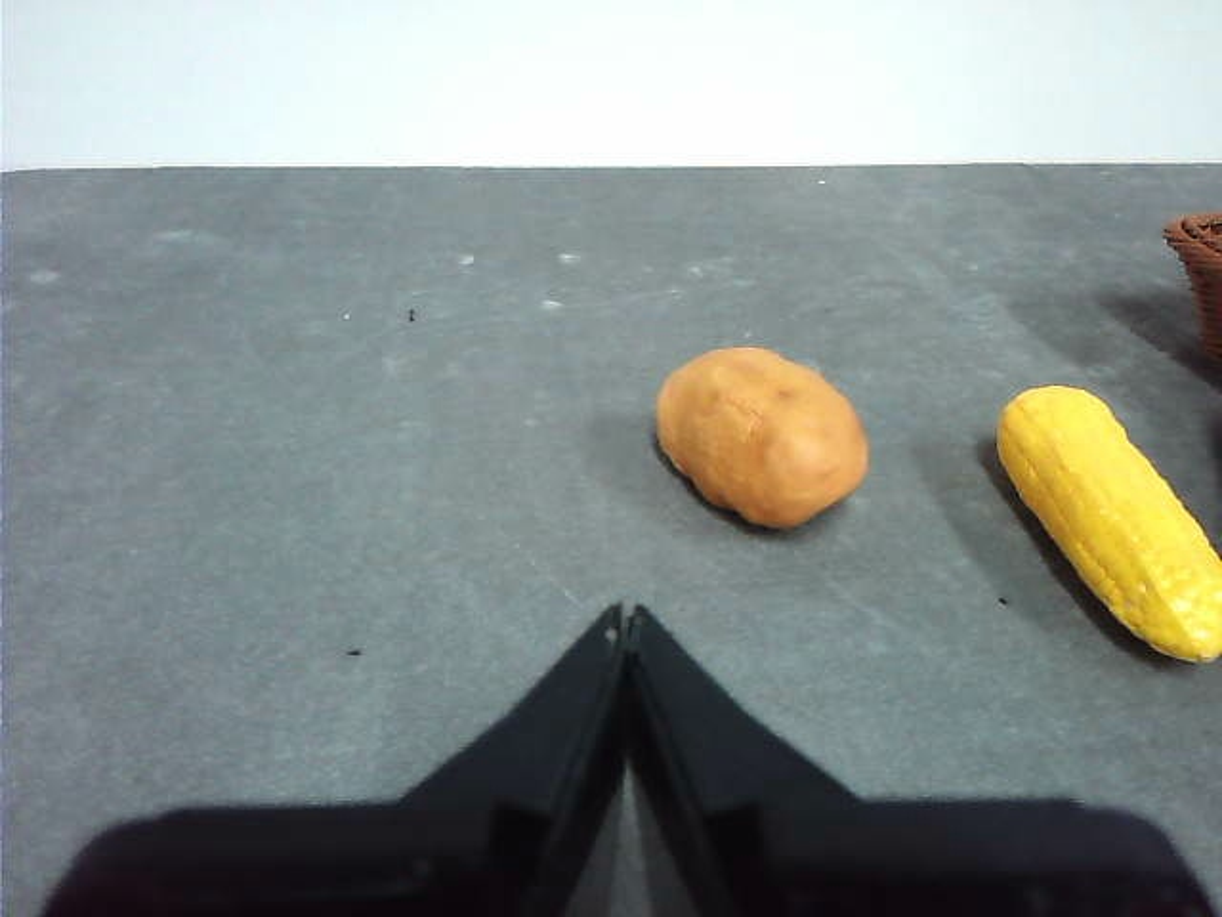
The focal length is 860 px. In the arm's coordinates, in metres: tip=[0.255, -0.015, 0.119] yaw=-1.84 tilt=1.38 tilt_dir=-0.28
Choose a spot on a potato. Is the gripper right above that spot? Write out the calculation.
Potato: at (762, 436)
Where the gripper would land: below the image
Gap right in the image ≈ 0.050 m
Gap up in the image ≈ 0.160 m
Image right, in the arm's axes = (cos(yaw), sin(yaw)) = (cos(-1.84), sin(-1.84)) = (-0.266, -0.964)
Image up, in the arm's axes = (-sin(yaw), cos(yaw)) = (0.964, -0.266)
Move = gap right × image right + gap up × image up = 0.050 × (-0.266, -0.964) + 0.160 × (0.964, -0.266) = (0.141, -0.091) m
Target = tip + move = (0.255, -0.015) + (0.141, -0.091) = (0.396, -0.106) m
Length of the move = √(0.141² + (-0.091)²) = 0.168 m
Lined up (within 0.02 m)? 0.168 ≥ 0.02, so no
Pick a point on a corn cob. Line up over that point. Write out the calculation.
Corn cob: at (1112, 518)
Where the gripper would land: below the image
Gap right in the image ≈ 0.164 m
Gap up in the image ≈ 0.135 m
Image right, in the arm's axes = (cos(yaw), sin(yaw)) = (cos(-1.84), sin(-1.84)) = (-0.266, -0.964)
Image up, in the arm's axes = (-sin(yaw), cos(yaw)) = (0.964, -0.266)
Move = gap right × image right + gap up × image up = 0.164 × (-0.266, -0.964) + 0.135 × (0.964, -0.266) = (0.087, -0.194) m
Target = tip + move = (0.255, -0.015) + (0.087, -0.194) = (0.342, -0.209) m
Length of the move = √(0.087² + (-0.194)²) = 0.213 m
Lined up already (within 0.02 m)? 0.213 ≥ 0.02, so no
